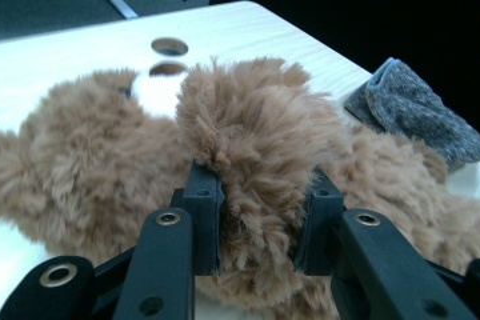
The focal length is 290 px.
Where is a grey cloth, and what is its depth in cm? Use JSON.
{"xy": [419, 114], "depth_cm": 31.7}
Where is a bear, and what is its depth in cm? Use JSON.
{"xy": [95, 154], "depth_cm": 11.1}
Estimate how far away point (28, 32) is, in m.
1.413
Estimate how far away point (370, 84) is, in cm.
31.6
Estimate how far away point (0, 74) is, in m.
0.295
